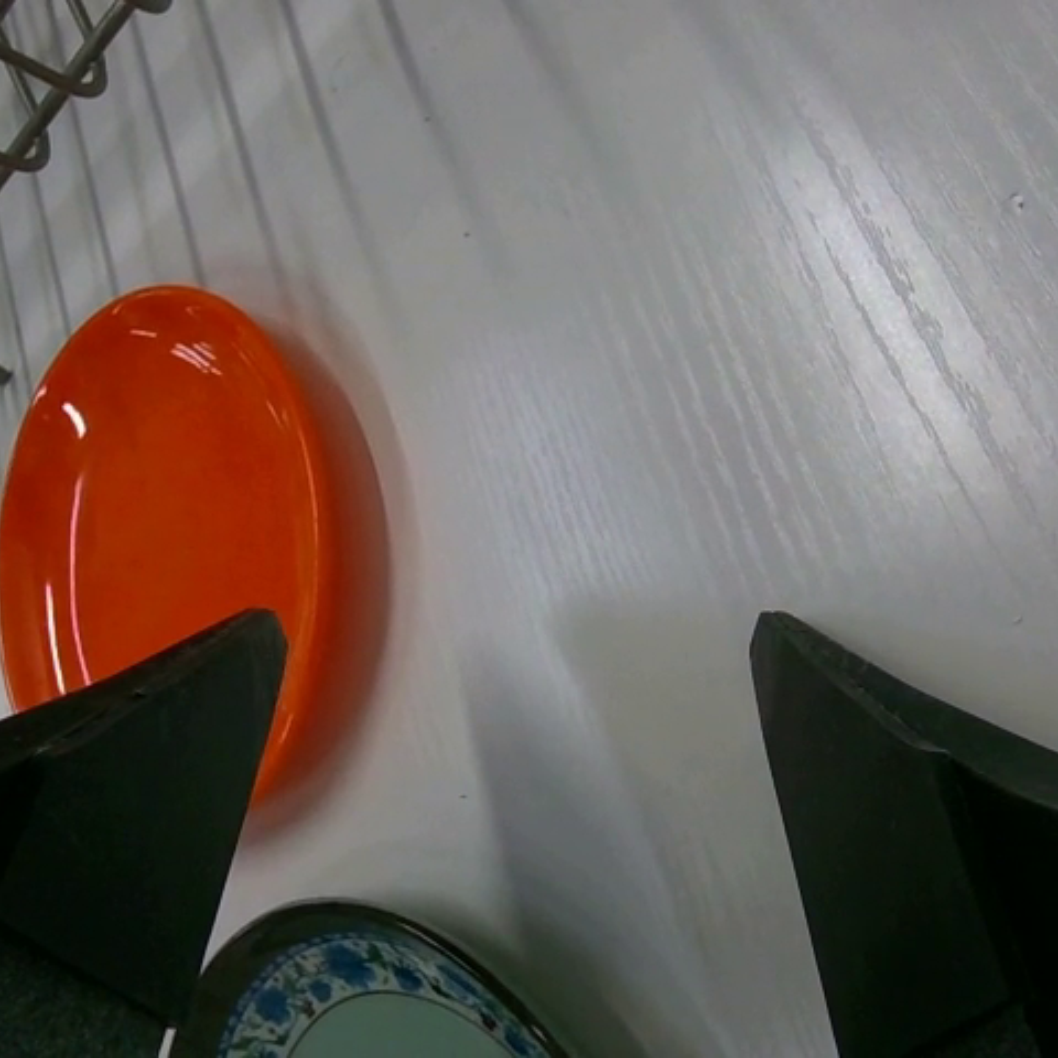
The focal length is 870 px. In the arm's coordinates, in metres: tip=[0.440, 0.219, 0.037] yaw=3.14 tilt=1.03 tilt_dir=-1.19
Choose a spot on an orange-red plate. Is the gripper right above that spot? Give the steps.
Orange-red plate: at (164, 508)
Spot straight below the gripper: (589, 624)
Gap right in the image ≈ -0.140 m
Gap up in the image ≈ 0.027 m
Image right, in the arm's axes = (cos(yaw), sin(yaw)) = (cos(3.14), sin(3.14)) = (-1.000, 0.002)
Image up, in the arm's axes = (-sin(yaw), cos(yaw)) = (-0.002, -1.000)
Move = gap right · image right + gap up · image up = -0.140 · (-1.000, 0.002) + 0.027 · (-0.002, -1.000) = (0.140, -0.027) m
Goal = tip + move = (0.440, 0.219) + (0.140, -0.027) = (0.580, 0.192) m
Distance to move = √(0.140² + (-0.027)²) = 0.143 m
Lined up (within 0.02 m)? 0.143 ≥ 0.02, so no
